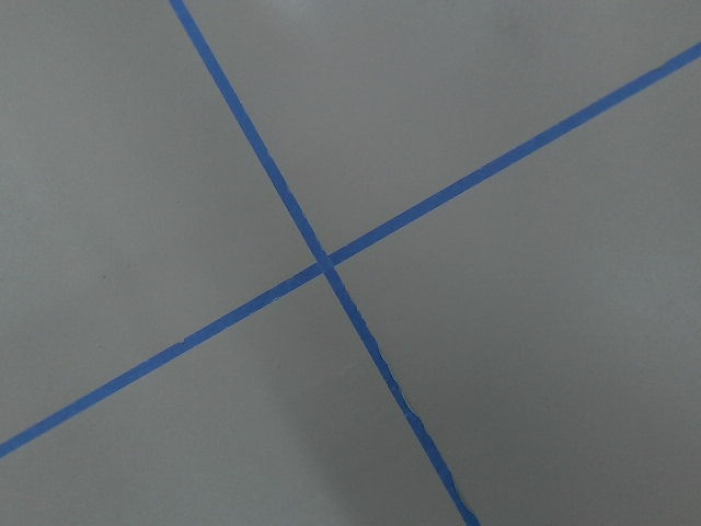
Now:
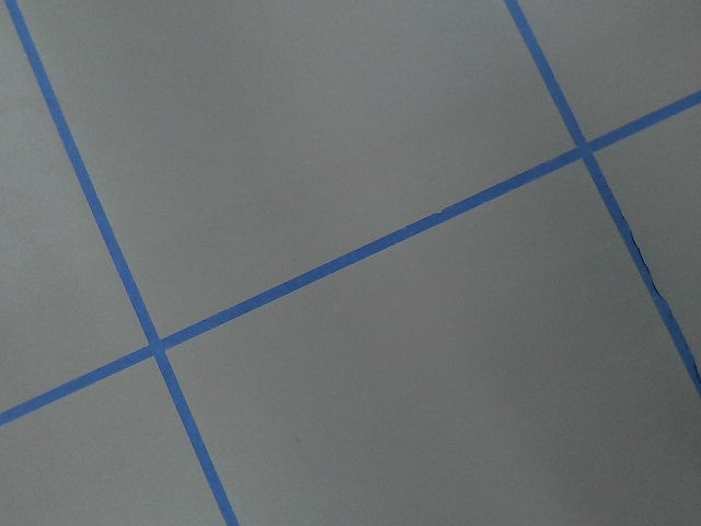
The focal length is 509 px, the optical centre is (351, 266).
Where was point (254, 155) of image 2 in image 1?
out of view
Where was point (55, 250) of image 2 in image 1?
out of view
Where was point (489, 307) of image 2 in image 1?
[239, 436]
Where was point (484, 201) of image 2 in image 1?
[226, 326]
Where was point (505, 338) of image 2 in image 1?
[257, 466]
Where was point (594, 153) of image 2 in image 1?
[335, 267]
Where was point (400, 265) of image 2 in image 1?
[146, 400]
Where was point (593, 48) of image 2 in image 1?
[326, 155]
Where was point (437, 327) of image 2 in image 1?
[188, 460]
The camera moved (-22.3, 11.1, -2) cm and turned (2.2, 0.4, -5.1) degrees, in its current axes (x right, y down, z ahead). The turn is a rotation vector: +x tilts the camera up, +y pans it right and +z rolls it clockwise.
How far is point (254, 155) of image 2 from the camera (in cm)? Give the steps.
Same point in image 1: out of view, so can't triangulate
Estimated depth ~ 44.3 cm
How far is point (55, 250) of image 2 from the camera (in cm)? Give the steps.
Same point in image 1: out of view, so can't triangulate
Estimated depth ~ 44.6 cm
